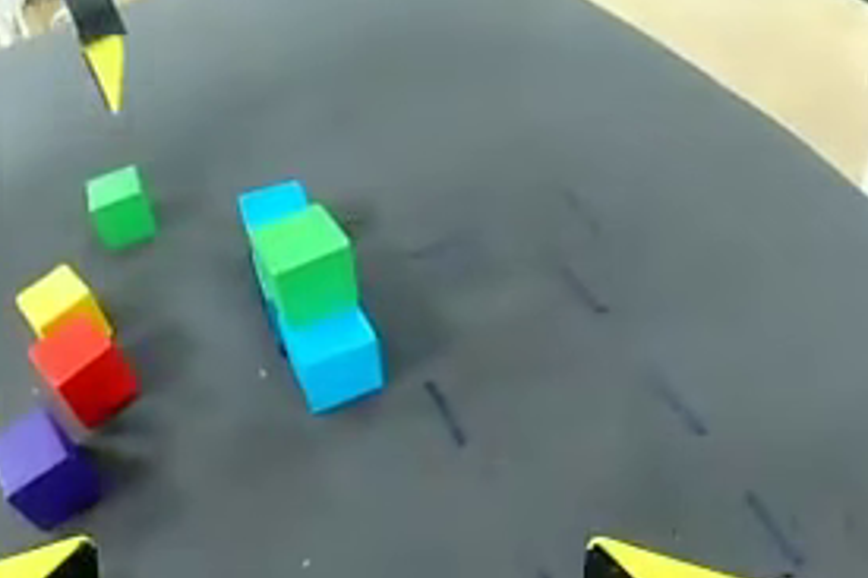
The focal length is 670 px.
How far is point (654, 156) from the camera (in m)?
0.350
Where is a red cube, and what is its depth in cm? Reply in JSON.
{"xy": [74, 355], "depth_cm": 25.3}
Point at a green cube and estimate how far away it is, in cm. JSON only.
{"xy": [304, 260], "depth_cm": 23.1}
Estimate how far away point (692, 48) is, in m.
2.007
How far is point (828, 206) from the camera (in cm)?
30.7
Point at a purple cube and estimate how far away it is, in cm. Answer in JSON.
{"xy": [45, 478], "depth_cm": 21.7}
